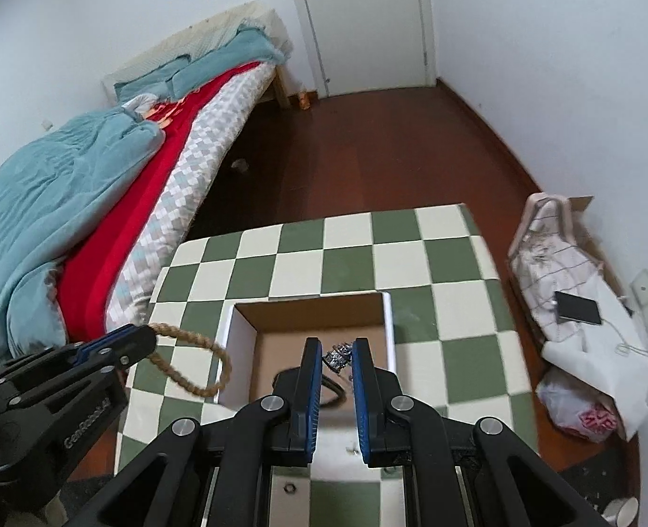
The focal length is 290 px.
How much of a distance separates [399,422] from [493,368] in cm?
28.4

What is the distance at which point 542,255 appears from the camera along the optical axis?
0.60m

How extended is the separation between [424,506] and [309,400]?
4.6 centimetres

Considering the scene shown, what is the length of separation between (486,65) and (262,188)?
4.297 feet

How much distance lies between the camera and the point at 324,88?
76.83 inches

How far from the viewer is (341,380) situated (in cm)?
31.4

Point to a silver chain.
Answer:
(338, 355)

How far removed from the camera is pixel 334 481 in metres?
0.24

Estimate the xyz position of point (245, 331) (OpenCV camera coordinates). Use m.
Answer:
(-0.097, 0.084, 0.344)

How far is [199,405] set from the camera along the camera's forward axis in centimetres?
32.5

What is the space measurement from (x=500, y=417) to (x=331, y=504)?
0.674ft

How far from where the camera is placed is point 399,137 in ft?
4.68

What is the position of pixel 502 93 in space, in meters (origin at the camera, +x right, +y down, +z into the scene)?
(0.821, -0.808, 0.998)

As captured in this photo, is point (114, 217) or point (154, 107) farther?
point (154, 107)

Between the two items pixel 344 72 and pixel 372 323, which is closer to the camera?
pixel 372 323

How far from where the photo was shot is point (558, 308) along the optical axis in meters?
0.50

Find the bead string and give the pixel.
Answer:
(192, 360)

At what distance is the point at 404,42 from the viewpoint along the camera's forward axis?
160.5 centimetres

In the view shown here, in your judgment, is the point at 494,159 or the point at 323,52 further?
the point at 323,52
